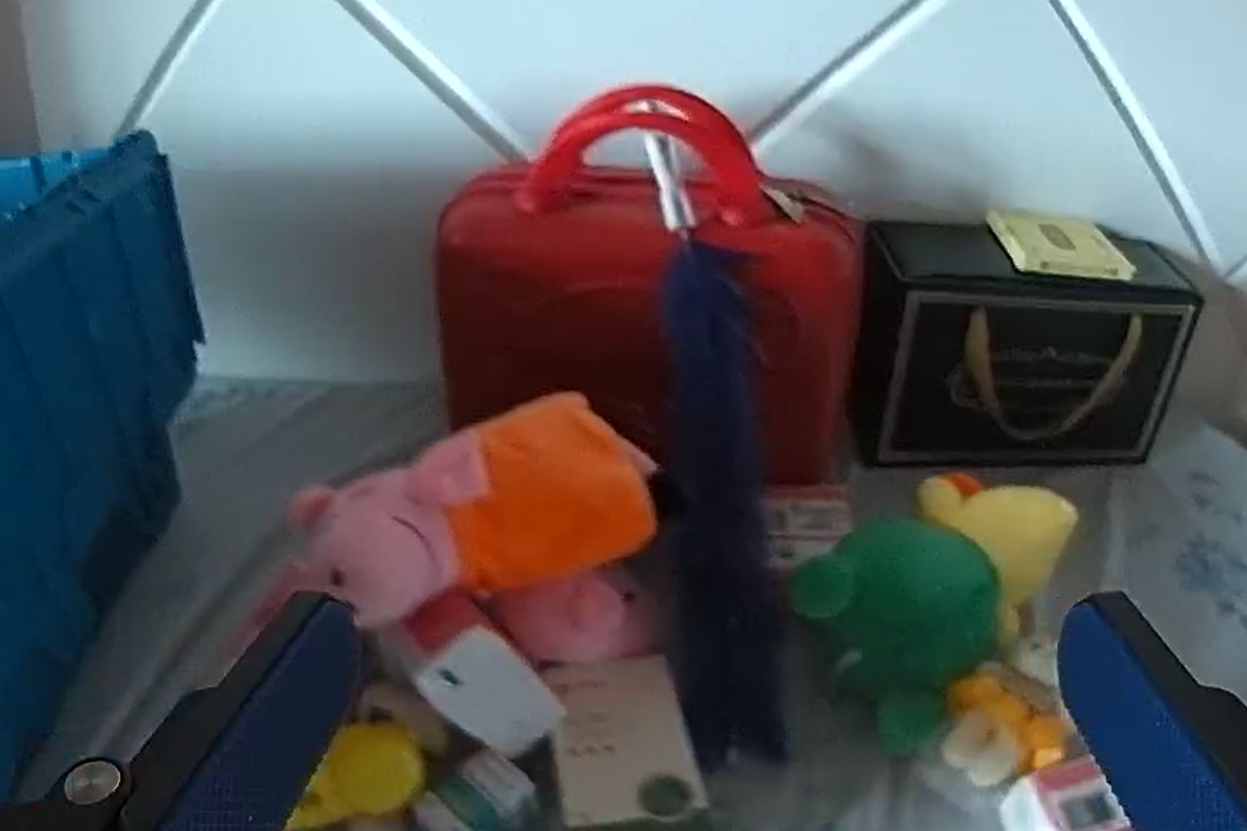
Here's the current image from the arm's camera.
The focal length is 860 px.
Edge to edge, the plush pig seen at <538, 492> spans 3.3 in.
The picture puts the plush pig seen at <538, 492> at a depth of 16.4 in.
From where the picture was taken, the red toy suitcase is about 21.3 in away.
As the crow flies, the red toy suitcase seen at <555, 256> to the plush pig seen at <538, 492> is 7.2 in.
